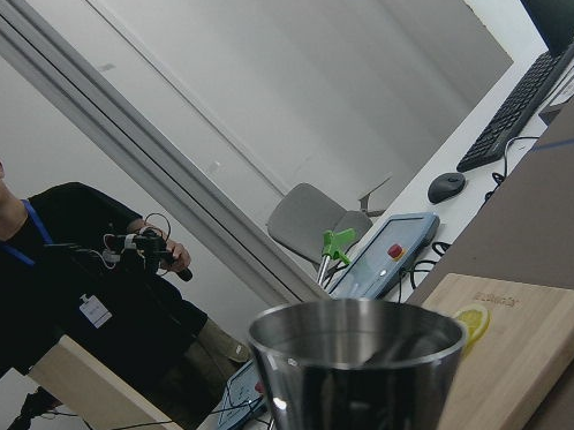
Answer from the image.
Query: Estimate the distance from the camera to the surface at 454,221.
Result: 105.5 cm
Query: For the surface at 348,99 and the surface at 355,246, whose distance to the camera is larger?
Result: the surface at 348,99
Query: What's the range from the camera to the surface at 102,138?
Result: 62.1 cm
Query: What is the depth value of the surface at 209,135?
Result: 258.3 cm
Query: Give me the depth of the surface at 559,97.
Result: 94.2 cm
Query: How far off is the surface at 508,143 from whoever took this picture?
Result: 113.4 cm
Query: Give me the direct distance from the surface at 348,99 to the surface at 454,221.
Result: 180.4 cm
